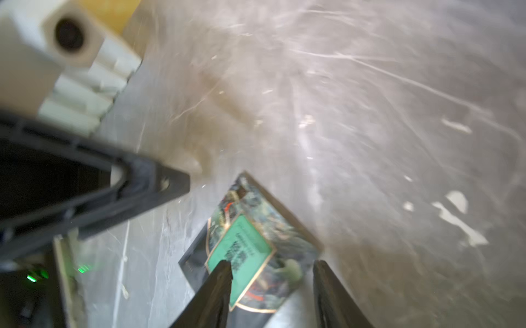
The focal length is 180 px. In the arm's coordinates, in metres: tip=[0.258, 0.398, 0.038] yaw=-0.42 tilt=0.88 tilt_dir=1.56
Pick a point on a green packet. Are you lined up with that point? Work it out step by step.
Green packet: at (247, 235)
Where the gripper would land if lowered straight down: (289, 261)
Gap right in the image ≈ -0.032 m
Gap up in the image ≈ 0.015 m
Image right, in the arm's axes = (cos(yaw), sin(yaw)) = (cos(-0.42), sin(-0.42)) = (0.913, -0.408)
Image up, in the arm's axes = (-sin(yaw), cos(yaw)) = (0.408, 0.913)
Move = gap right × image right + gap up × image up = -0.032 × (0.913, -0.408) + 0.015 × (0.408, 0.913) = (-0.023, 0.027) m
Target = tip + move = (0.258, 0.398) + (-0.023, 0.027) = (0.235, 0.425) m
Distance to move = √((-0.023)² + 0.027²) = 0.035 m
Lined up (within 0.02 m)? 0.035 ≥ 0.02, so no
